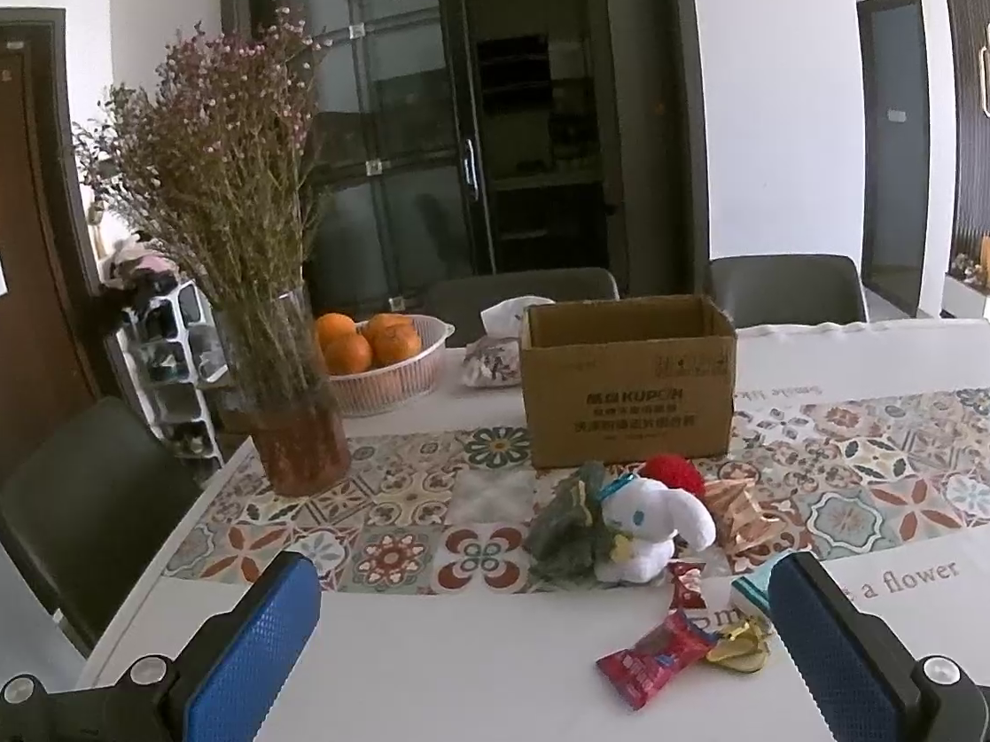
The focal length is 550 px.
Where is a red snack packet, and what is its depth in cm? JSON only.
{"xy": [653, 657], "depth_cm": 36.8}
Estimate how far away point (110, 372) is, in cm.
159.8
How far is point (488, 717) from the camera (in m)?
0.36
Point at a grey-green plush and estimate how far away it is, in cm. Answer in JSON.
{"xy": [565, 527], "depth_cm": 47.0}
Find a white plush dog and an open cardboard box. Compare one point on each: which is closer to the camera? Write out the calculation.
White plush dog: at (653, 527), depth ≈ 43.3 cm
Open cardboard box: at (627, 380), depth ≈ 57.7 cm
Depths: 43.3 < 57.7
Closer: white plush dog
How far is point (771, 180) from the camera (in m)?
1.59
